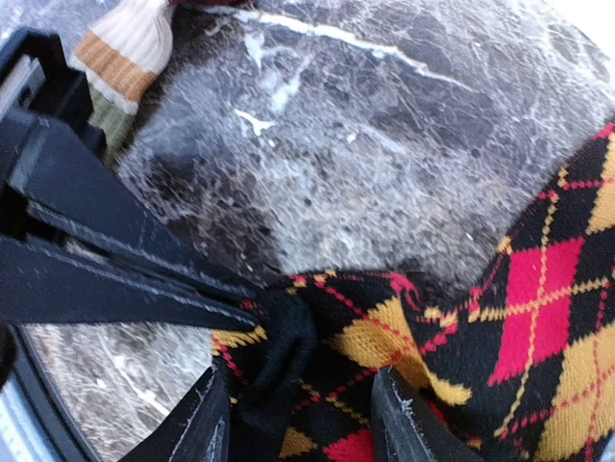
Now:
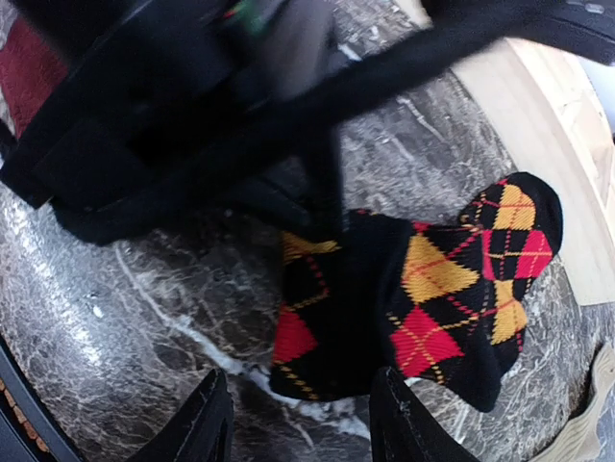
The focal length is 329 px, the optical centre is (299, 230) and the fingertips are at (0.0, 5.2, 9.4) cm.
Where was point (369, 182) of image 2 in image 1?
[324, 217]
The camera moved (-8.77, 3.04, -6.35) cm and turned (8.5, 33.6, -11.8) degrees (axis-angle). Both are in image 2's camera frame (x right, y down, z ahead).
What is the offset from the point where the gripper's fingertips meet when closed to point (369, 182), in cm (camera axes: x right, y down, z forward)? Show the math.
Match in image 1: (324, 217)
Lens distortion: small
Without the rotation = (324, 217) rotated by (-8.5, -33.6, 11.8) degrees = (112, 253)
Parallax in x = 112 - 369 = -257 px
Pixels from centre = 112 - 299 = -187 px
Depth = (focal length × move right - pixels from centre × move ahead) / parallax = (329 × (-8.77) - (-187) × (-6.35)) / (-257) = (-2885.33 - 1187.45) / (-257) = -4072.78 / (-257) = 15.8 cm
Right of the camera = (x - centre x) × depth / focal length = (369 - 299) × 15.8 / 329 = 3.4 cm
Down from the camera = (y - centre y) × depth / focal length = (182 - 230) × 15.8 / 329 = -2.3 cm
From the fingertips = (right, down, depth) - fingertips = (3.4, -2.3, 15.8) - (0.0, 5.2, 9.4) = (3.4, -7.5, 6.4) cm
Between the fingers? no
